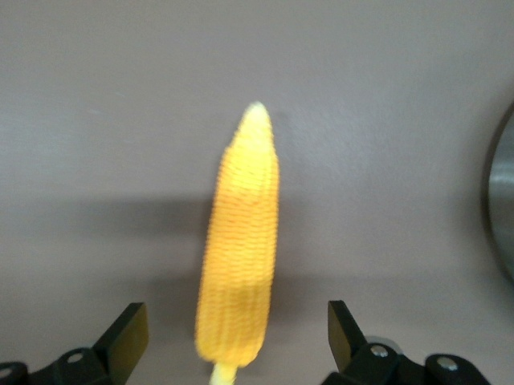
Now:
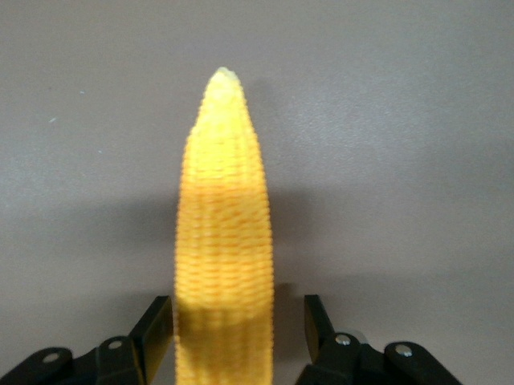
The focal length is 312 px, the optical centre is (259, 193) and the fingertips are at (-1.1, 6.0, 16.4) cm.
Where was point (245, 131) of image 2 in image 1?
[270, 156]
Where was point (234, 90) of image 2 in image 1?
[264, 121]
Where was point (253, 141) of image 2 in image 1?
[275, 164]
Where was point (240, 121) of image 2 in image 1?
[267, 147]
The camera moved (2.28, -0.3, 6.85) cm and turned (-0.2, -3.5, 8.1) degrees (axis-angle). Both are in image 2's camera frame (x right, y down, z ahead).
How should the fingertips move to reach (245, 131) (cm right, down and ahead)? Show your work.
Same point in image 1: (270, 156)
Lens distortion: small
With the camera's turn undone = (270, 156) rotated by (0.2, 3.5, -8.1) degrees = (284, 152)
Disparity in x = 284 - 245 = 39 px
Pixels from centre = 284 - 259 = 25 px
Depth = (focal length × move right - pixels from centre × move ahead) / disparity = (312 × 2.28 - 25 × 6.85) / 39 = (711.36 - 171.25) / 39 = 540.11 / 39 = 13.8 cm
Right of the camera = (x - centre x) × depth / focal length = (245 - 259) × 13.8 / 312 = -0.6 cm
Down from the camera = (y - centre y) × depth / focal length = (131 - 193) × 13.8 / 312 = -2.7 cm
From the fingertips = (right, down, depth) - fingertips = (-0.6, -2.7, 13.8) - (-1.1, 6.0, 16.4) = (0.5, -8.7, -2.6) cm
Is that point where the fingertips would close? no
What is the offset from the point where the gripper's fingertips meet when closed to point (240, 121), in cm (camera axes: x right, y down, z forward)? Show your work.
Same point in image 1: (267, 147)
Lens distortion: small
With the camera's turn undone = (267, 147) rotated by (0.2, 3.5, -8.1) degrees = (279, 144)
Disparity in x = 279 - 240 = 39 px
Pixels from centre = 279 - 259 = 20 px
Depth = (focal length × move right - pixels from centre × move ahead) / disparity = (312 × 2.28 - 20 × 6.85) / 39 = (711.36 - 137) / 39 = 574.36 / 39 = 14.7 cm
Right of the camera = (x - centre x) × depth / focal length = (240 - 259) × 14.7 / 312 = -0.9 cm
Down from the camera = (y - centre y) × depth / focal length = (121 - 193) × 14.7 / 312 = -3.4 cm
From the fingertips = (right, down, depth) - fingertips = (-0.9, -3.4, 14.7) - (-1.1, 6.0, 16.4) = (0.2, -9.4, -1.7) cm
Is that point where the fingertips would close? no
